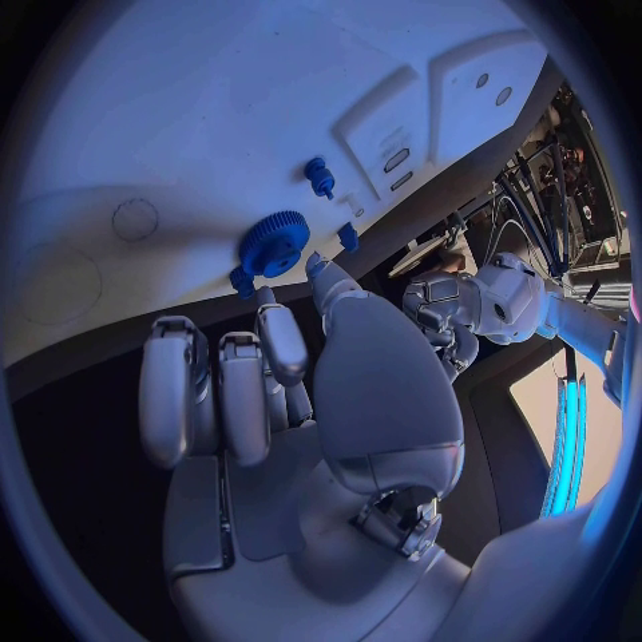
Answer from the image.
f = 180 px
Question: How far into the scene is the spot at <226, 289>, counting from the camera (centimetres)?
Answer: Looks like 17.3 centimetres.

Question: checking depth order, the spot at <331, 206> or the spot at <166, 236> nearer the camera?
Answer: The spot at <166, 236>, it seems.

Question: How far back from the lens is the spot at <262, 149> (centimetres)?
Answer: Somewhere near 6.9 centimetres.

